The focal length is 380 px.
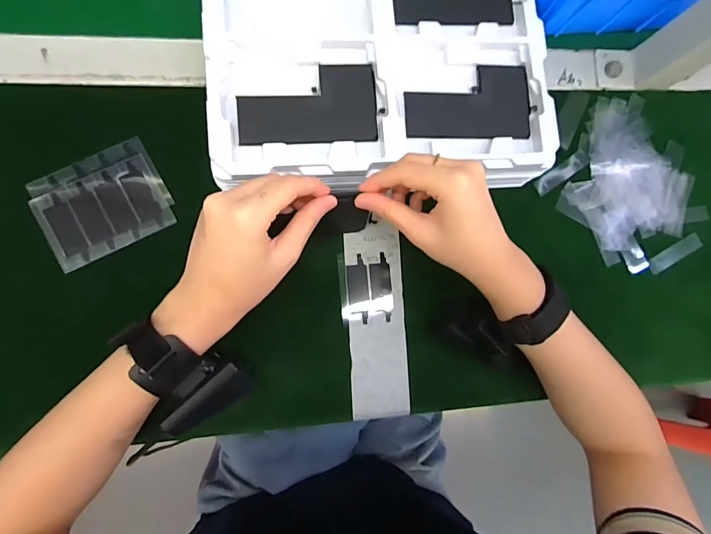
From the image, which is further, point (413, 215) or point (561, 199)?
point (561, 199)

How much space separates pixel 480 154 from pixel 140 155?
0.925 ft

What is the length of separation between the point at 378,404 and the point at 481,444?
2.889ft

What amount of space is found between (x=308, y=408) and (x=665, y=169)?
419 millimetres

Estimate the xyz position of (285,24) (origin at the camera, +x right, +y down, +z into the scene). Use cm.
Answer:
(-5.4, -18.9, 29.9)

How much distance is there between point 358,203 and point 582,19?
0.978 feet

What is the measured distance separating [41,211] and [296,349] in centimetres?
23.0

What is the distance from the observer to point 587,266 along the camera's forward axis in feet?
1.22

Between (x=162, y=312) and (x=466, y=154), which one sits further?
(x=466, y=154)

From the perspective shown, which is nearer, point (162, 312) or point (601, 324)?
point (162, 312)

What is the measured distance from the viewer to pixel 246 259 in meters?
0.24

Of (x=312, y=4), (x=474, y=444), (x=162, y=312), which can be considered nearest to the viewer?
(x=162, y=312)

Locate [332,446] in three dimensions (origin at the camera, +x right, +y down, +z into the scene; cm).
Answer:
(-2.8, 22.3, 47.9)

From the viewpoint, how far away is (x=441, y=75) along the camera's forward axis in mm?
317

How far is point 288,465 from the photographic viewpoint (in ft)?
1.48

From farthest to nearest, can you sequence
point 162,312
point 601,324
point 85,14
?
point 85,14 > point 601,324 > point 162,312

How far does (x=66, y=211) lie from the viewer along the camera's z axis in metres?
0.31

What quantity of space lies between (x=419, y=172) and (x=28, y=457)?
0.32 m

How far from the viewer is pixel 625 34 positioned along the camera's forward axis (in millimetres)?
402

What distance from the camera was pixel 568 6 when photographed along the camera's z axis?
1.130 ft

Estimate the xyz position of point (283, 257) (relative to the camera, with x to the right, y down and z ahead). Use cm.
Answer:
(-4.9, -0.7, 26.3)

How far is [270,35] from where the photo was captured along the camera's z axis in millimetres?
297

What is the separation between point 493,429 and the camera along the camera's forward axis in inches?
41.10
